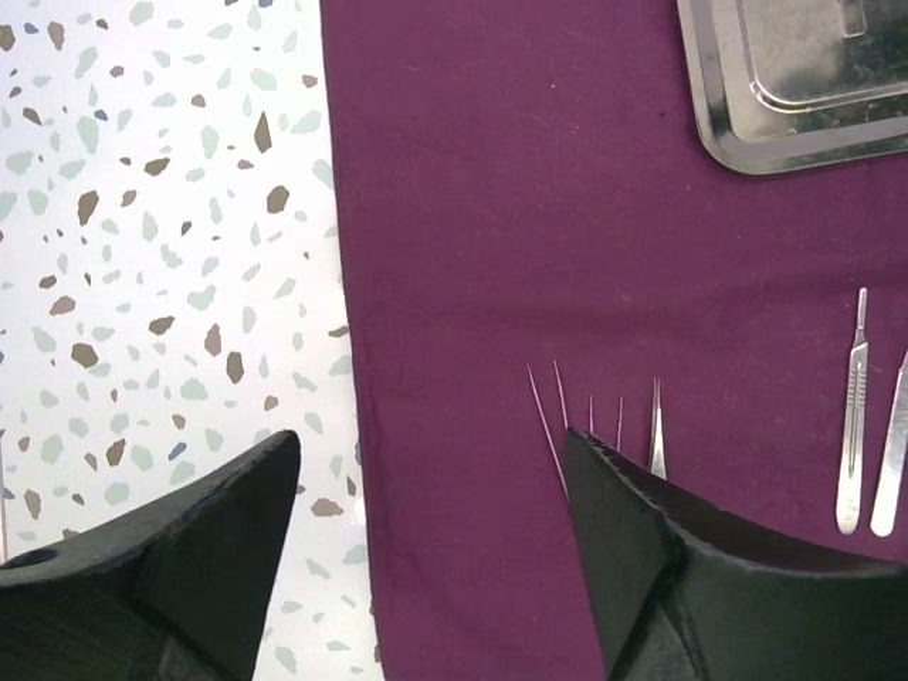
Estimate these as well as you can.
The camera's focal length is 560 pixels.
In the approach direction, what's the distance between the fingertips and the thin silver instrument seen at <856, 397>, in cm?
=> Still 9.8 cm.
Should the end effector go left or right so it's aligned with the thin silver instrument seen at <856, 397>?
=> Right, that's it.
